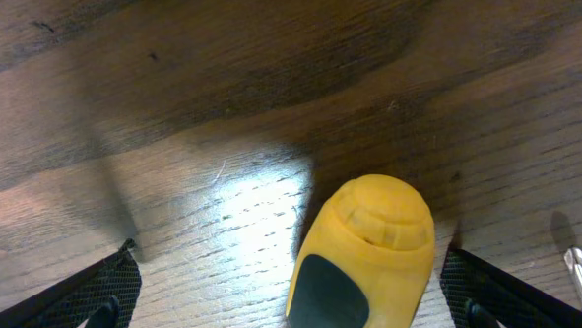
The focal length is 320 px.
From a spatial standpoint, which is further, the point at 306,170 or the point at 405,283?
the point at 306,170

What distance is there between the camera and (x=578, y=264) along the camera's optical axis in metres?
0.092

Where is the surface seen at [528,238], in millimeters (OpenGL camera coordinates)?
(67, -21, -90)

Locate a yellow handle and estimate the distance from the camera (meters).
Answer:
[371, 229], 0.063 meters

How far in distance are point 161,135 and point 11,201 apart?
0.056 metres

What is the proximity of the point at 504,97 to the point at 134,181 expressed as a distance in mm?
98

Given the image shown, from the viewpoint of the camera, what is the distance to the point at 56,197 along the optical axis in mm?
94

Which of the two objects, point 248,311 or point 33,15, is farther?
point 248,311

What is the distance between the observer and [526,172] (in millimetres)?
81

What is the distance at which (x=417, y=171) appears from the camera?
83 millimetres

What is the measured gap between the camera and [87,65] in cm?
7.7

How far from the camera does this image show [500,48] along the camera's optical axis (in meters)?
0.069

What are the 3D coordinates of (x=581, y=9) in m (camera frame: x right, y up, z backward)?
(0.060, 0.032, -0.065)

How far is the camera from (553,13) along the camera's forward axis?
66mm

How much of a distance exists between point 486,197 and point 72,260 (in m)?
0.129

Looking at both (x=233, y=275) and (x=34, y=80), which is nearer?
(x=34, y=80)

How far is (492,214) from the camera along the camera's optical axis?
0.286 feet
